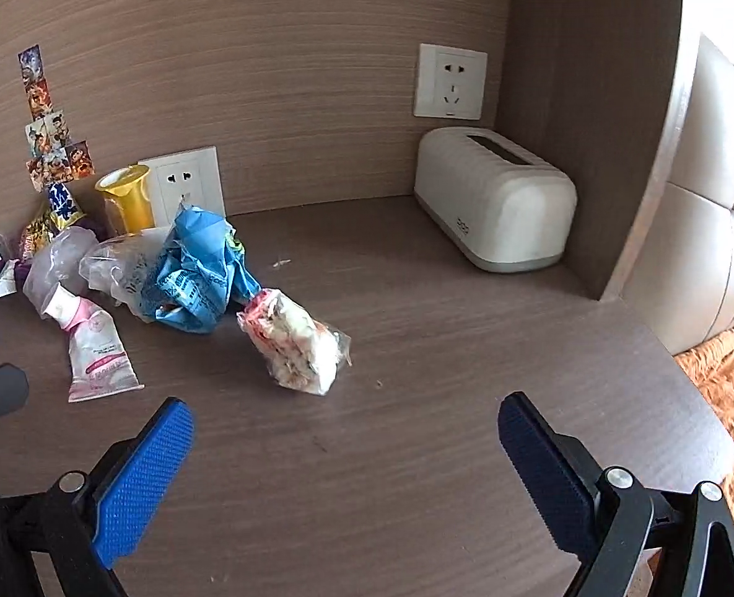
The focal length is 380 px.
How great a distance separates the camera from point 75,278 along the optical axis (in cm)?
26.2

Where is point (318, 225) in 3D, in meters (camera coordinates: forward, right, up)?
(0.389, -0.050, 0.076)

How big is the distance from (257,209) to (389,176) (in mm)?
155

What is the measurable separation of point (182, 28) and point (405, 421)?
0.378 m

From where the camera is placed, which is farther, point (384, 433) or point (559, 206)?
point (559, 206)

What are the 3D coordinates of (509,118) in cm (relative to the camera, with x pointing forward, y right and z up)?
(38.8, 16.9, 20.9)

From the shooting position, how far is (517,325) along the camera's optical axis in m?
0.287

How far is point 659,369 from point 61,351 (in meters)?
0.501

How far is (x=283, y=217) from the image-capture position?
39.9 centimetres

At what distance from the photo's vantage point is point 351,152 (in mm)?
396

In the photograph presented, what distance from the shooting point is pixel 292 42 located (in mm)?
300

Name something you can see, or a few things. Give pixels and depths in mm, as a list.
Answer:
- crumpled blue bag (198,274): 228 mm
- yellow cup (127,203): 283 mm
- dark wood table (409,447): 206 mm
- white tissue box (498,215): 296 mm
- small crumpled wrapper wad (294,345): 211 mm

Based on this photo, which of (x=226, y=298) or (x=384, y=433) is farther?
(x=226, y=298)

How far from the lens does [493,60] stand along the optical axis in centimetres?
36.3

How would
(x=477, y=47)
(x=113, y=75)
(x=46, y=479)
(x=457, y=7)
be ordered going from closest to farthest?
(x=46, y=479)
(x=113, y=75)
(x=457, y=7)
(x=477, y=47)

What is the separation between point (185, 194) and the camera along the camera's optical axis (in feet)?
1.173

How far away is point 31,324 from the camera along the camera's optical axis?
0.822 ft

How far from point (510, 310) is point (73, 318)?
0.354m
